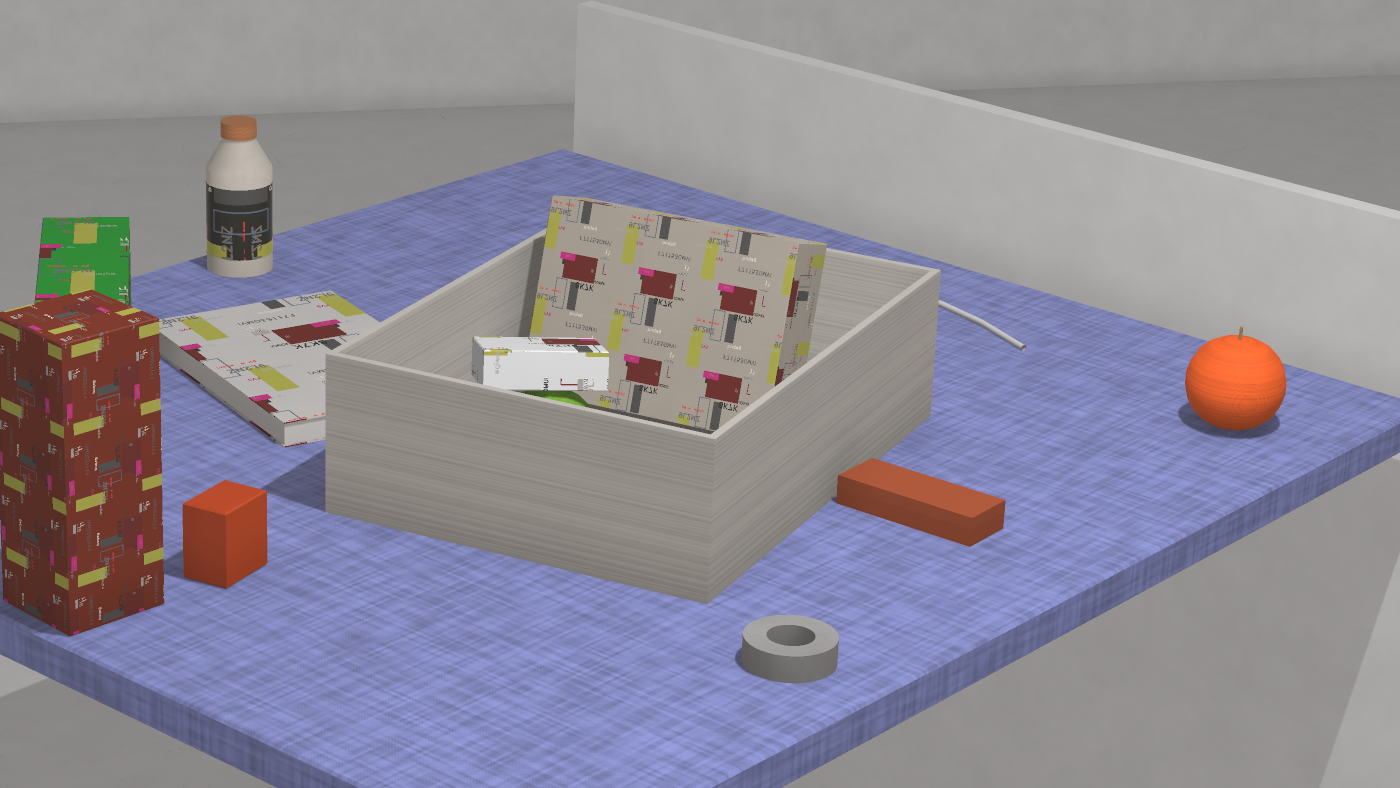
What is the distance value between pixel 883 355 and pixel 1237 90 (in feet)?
11.735

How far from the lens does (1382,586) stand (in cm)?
275.4

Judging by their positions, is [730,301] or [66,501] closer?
[66,501]

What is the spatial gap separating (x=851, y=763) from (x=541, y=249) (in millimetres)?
815

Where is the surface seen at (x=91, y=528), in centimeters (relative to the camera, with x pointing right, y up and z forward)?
(-39.1, -8.6, 214.5)

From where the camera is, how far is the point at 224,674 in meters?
2.117

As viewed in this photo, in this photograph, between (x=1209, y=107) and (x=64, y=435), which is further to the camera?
(x=1209, y=107)

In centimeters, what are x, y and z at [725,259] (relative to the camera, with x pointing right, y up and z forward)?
(1.9, 10.0, 247.6)

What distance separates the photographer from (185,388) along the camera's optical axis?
257.3 centimetres

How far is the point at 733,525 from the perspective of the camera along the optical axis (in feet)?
7.418

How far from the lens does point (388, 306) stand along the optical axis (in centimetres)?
276.4

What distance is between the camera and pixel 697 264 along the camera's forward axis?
248.5 centimetres

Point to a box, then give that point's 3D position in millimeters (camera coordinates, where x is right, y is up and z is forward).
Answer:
[677, 306], at (-17, 65, 2493)

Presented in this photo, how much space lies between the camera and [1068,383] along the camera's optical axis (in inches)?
104.85

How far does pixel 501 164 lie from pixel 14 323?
3225 mm

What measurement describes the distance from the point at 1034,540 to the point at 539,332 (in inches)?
16.75

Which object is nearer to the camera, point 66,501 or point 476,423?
point 66,501

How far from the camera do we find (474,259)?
2883 millimetres
